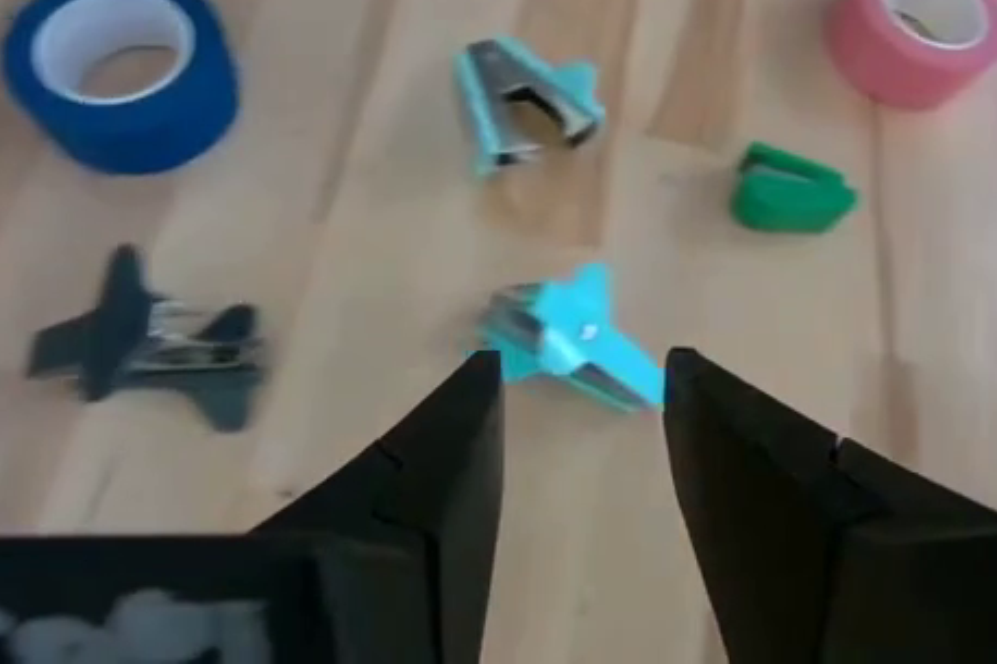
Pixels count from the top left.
Operator: Suppose the lens faces south horizontally: is the green remover @ (791, 190) more to the east or west of the image centre?
Robot: West
Operator: If the gripper needs to retreat from the green remover @ (791, 190), does it go right or left from the camera's viewpoint?
Robot: Left
Operator: Turned upside down, would this picture show the blue tape @ (122, 66) on the gripper's right?
Robot: Yes
Operator: An arm moving in from the image's right side grabs the first object it reaches horizontally. Which is it, the pink tape @ (917, 25) or the blue tape @ (122, 66)?
Robot: The pink tape
Operator: Would a sideways shift to the camera's right take the gripper toward or away from the pink tape @ (917, 25)?
Robot: Toward
Operator: With pixel x growing to the right, is the gripper's x-coordinate smaller or larger than the black remover @ (142, 351)'s in the camera image?
Robot: Larger
